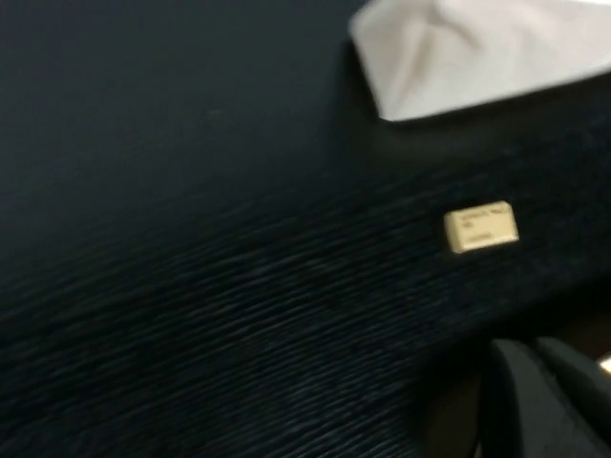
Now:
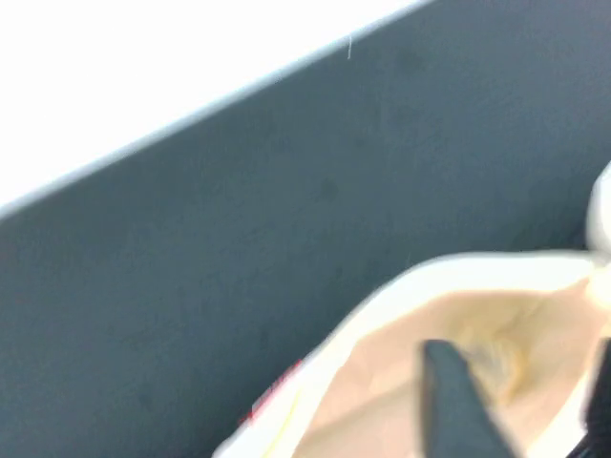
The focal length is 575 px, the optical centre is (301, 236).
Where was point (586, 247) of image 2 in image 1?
out of view
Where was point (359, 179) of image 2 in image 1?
out of view
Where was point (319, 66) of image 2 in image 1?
out of view
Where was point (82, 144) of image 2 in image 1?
out of view
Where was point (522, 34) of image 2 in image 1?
out of view
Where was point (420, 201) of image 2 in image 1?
out of view
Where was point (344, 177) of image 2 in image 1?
out of view
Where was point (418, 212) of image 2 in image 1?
out of view
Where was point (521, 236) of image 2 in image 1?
out of view
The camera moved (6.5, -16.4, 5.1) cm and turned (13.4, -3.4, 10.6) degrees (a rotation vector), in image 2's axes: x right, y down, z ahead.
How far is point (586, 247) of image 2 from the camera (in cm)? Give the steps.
In image 1: out of view, so can't triangulate
Depth by eye ≈ 38.5 cm
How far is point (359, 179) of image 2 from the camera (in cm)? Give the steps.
In image 1: out of view, so can't triangulate
Depth by eye ≈ 40.2 cm
